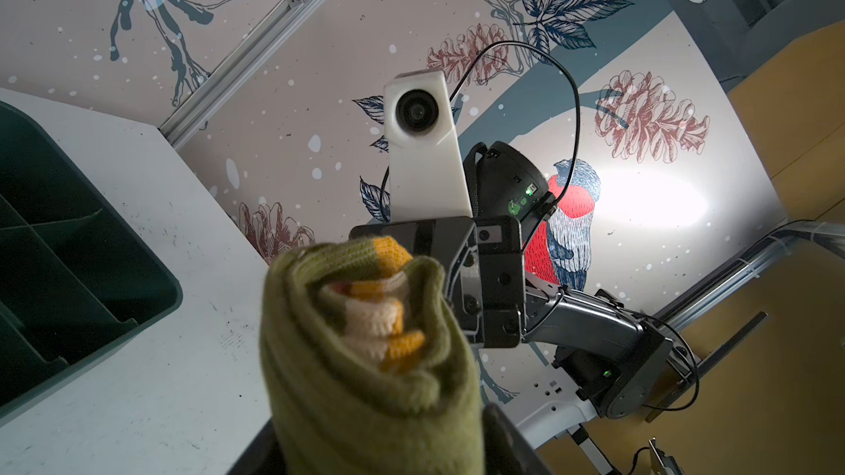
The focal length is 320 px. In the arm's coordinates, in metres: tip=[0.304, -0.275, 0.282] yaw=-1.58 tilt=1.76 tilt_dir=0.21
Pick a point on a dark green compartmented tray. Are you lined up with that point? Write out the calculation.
Dark green compartmented tray: at (48, 282)
Spot straight below the gripper: below the image
Gap right in the image ≈ -0.171 m
Gap up in the image ≈ 0.170 m
Image right, in the arm's axes = (cos(yaw), sin(yaw)) = (cos(-1.58), sin(-1.58)) = (-0.009, -1.000)
Image up, in the arm's axes = (-sin(yaw), cos(yaw)) = (1.000, -0.009)
Move = gap right * image right + gap up * image up = -0.171 * (-0.009, -1.000) + 0.170 * (1.000, -0.009) = (0.172, 0.169) m
Target = tip + move = (0.304, -0.275) + (0.172, 0.169) = (0.476, -0.106) m
Distance to move = sqrt(0.172^2 + 0.169^2) = 0.241 m
Lined up (within 0.02 m)? 0.241 >= 0.02, so no
